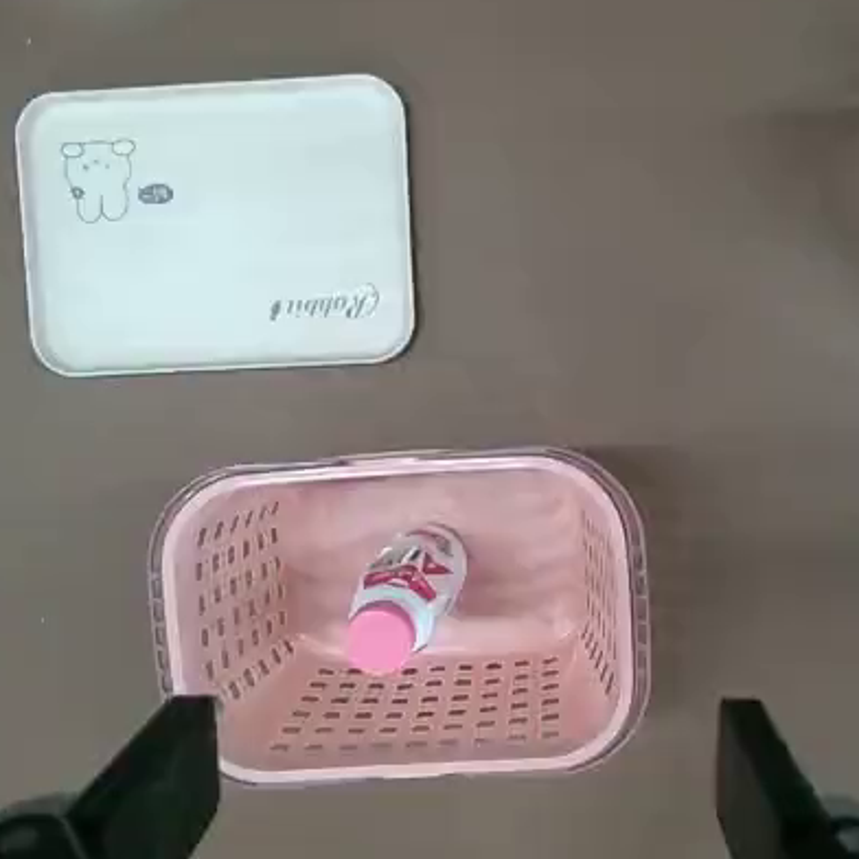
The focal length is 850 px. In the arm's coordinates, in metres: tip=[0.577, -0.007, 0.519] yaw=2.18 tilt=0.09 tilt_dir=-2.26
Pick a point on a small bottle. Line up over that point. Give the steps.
Small bottle: pixel (410, 586)
Going straight down, the gripper lands at: (534, 470)
Error right in the picture ≈ -0.071 m
Error up in the picture ≈ -0.056 m
Picture right, in the arm's axes = (cos(yaw), sin(yaw)) = (cos(2.18), sin(2.18)) = (-0.572, 0.820)
Picture up, in the arm's axes = (-sin(yaw), cos(yaw)) = (-0.820, -0.572)
Move = error right × picture right + error up × picture up = -0.071 × (-0.572, 0.820) + (-0.056) × (-0.820, -0.572) = (0.087, -0.026) m
Target = tip + move = (0.577, -0.007) + (0.087, -0.026) = (0.664, -0.033) m
Length of the move = √(0.087² + (-0.026)²) = 0.091 m
Lined up already (within 0.02 m)? 0.091 ≥ 0.02, so no
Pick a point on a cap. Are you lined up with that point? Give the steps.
Cap: pixel (380, 643)
Going straight down, the gripper lands at: (534, 470)
Error right in the picture ≈ -0.082 m
Error up in the picture ≈ -0.079 m
Picture right, in the arm's axes = (cos(yaw), sin(yaw)) = (cos(2.18), sin(2.18)) = (-0.572, 0.820)
Picture up, in the arm's axes = (-sin(yaw), cos(yaw)) = (-0.820, -0.572)
Move = error right × picture right + error up × picture up = -0.082 × (-0.572, 0.820) + (-0.079) × (-0.820, -0.572) = (0.112, -0.022) m
Target = tip + move = (0.577, -0.007) + (0.112, -0.022) = (0.689, -0.029) m
Length of the move = √(0.112² + (-0.022)²) = 0.114 m
Lined up (within 0.02 m)? 0.114 ≥ 0.02, so no
